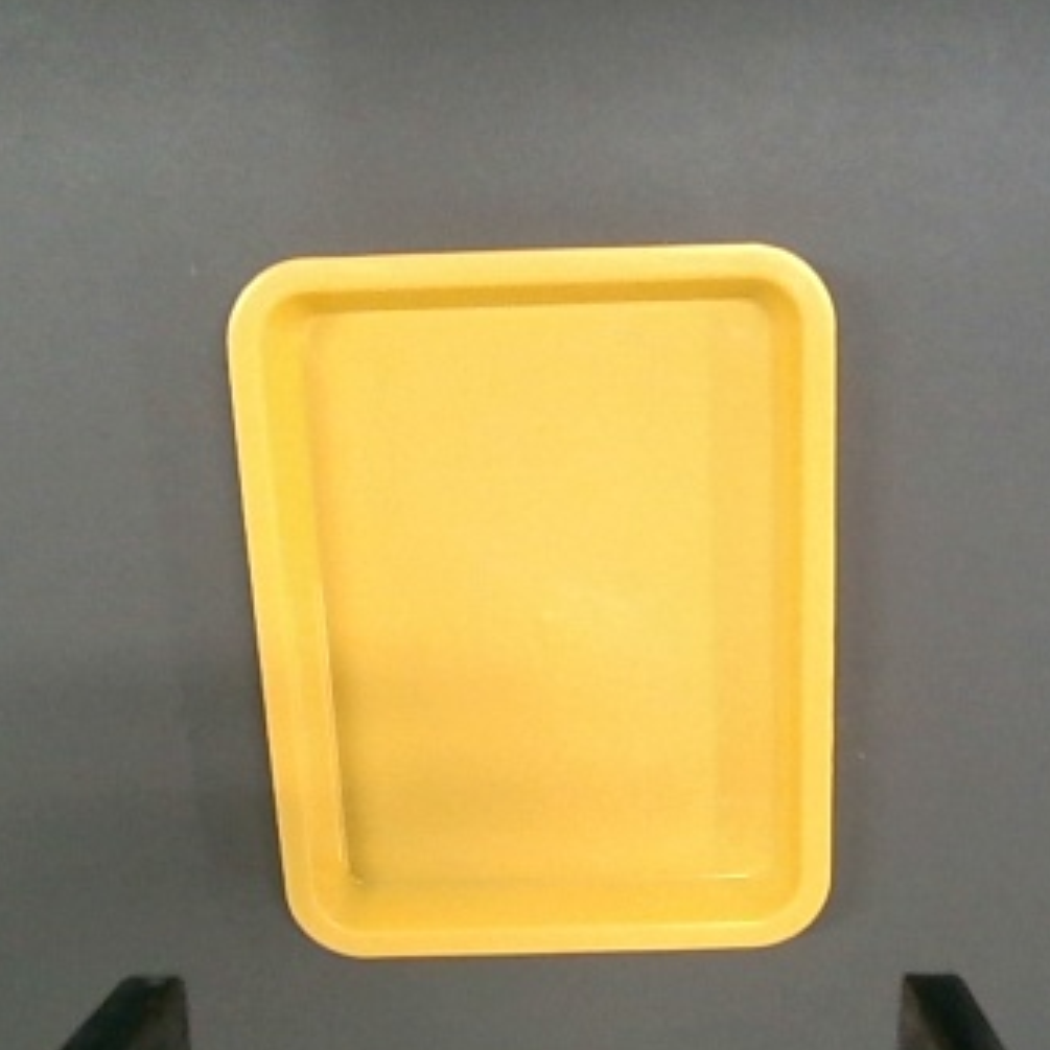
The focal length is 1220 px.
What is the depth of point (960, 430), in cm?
56.2
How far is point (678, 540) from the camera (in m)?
0.574
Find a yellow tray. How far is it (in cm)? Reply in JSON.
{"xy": [531, 603], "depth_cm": 58.2}
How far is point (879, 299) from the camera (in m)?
0.549
